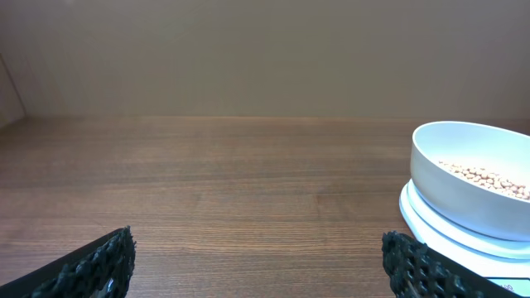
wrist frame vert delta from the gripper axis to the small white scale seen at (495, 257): Down by 13.7 cm
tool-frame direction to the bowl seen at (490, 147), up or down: Down
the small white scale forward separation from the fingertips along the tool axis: 11.8 cm
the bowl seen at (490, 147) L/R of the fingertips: Right
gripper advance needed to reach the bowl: 24.0 cm
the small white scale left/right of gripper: Right
